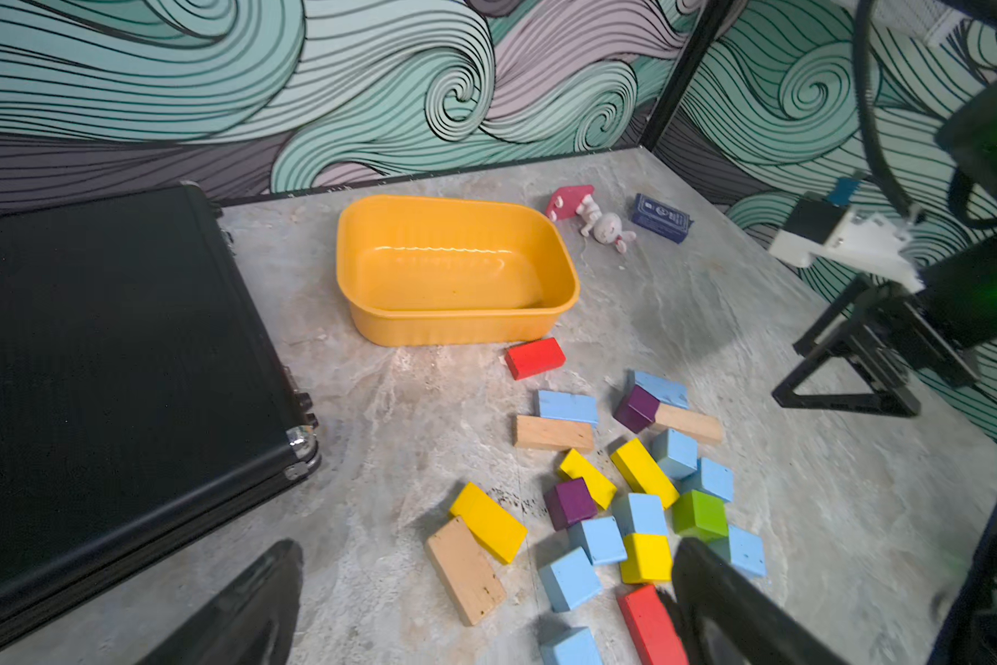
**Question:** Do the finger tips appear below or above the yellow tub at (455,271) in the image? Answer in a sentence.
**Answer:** In the image, the finger tips are below the yellow tub at (455,271).

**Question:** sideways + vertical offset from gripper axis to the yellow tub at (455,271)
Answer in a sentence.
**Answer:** Aligning the claw with the yellow tub at (455,271) in the gripper's own frame takes 3.9 cm to the left and 5.0 cm down.

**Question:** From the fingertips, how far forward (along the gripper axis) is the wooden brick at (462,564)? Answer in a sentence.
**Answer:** It's 10.4 cm.

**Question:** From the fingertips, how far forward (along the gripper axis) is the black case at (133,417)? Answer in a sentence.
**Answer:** It's 12.9 cm.

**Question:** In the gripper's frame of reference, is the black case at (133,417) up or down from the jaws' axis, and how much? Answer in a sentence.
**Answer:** The gripper's vertical error to the black case at (133,417), expressed in its own frame, is 6.1 cm down.

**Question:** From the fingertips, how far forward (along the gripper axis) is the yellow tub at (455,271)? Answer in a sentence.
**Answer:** It's 38.1 cm.

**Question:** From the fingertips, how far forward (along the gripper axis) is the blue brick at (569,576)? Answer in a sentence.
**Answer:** It's 10.6 cm.

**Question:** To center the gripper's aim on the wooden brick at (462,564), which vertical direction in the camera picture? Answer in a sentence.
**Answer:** Nudge it down.

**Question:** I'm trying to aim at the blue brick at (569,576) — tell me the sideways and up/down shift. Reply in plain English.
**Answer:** 6.0 cm to the right and 17.8 cm down, then it's aligned.

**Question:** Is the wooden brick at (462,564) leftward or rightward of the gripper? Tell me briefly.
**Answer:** Left.

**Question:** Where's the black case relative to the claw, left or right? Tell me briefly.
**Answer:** Left, that's it.

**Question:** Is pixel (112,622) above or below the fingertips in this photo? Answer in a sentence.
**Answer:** In the photo, pixel (112,622) is below the fingertips.

